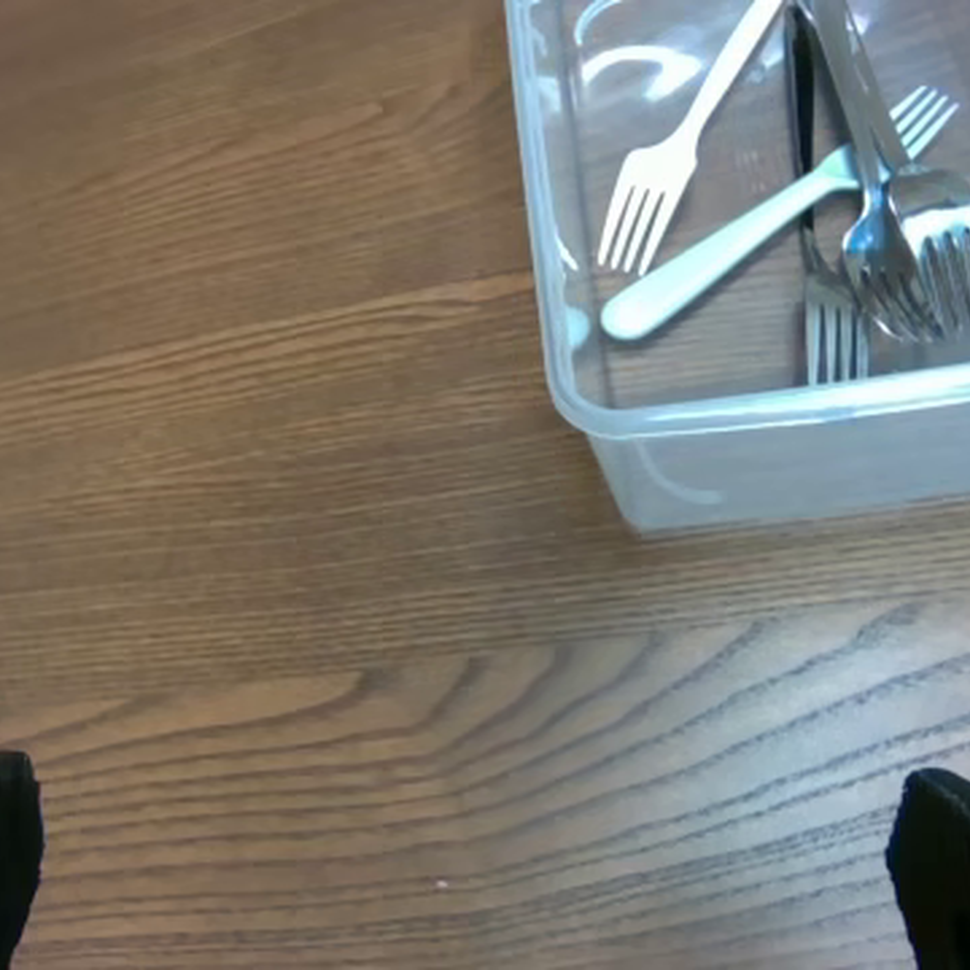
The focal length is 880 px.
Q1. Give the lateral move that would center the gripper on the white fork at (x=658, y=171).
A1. right 7.4cm

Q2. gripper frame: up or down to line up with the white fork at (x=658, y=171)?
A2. up

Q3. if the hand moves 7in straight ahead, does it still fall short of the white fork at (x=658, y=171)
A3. yes

